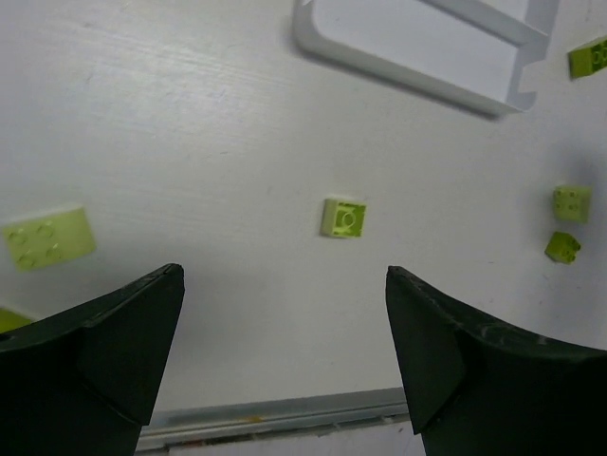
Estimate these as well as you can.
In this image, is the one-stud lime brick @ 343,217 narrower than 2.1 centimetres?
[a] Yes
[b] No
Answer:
[b]
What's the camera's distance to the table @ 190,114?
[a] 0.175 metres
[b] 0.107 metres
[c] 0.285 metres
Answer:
[c]
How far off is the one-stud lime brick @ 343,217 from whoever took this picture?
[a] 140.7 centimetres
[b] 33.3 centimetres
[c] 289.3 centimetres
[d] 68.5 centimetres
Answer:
[b]
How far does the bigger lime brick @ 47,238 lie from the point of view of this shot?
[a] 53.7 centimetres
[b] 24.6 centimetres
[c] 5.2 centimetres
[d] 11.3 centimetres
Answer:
[b]
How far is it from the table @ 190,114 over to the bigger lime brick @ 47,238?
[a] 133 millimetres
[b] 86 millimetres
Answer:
[a]
